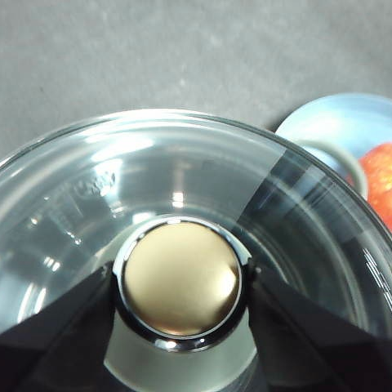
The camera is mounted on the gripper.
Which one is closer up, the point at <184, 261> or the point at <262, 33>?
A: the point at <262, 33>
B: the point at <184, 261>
B: the point at <184, 261>

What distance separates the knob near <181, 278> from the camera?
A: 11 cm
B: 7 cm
A: 11 cm

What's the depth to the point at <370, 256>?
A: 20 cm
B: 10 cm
A: 20 cm

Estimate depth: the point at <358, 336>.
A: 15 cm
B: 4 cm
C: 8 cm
C: 8 cm

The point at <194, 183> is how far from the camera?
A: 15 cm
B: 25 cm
B: 25 cm

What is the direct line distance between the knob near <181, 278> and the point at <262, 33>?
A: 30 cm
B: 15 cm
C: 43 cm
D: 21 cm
C: 43 cm

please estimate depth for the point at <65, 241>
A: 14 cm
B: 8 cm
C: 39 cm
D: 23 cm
D: 23 cm

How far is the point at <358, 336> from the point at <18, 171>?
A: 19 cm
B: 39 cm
A: 19 cm

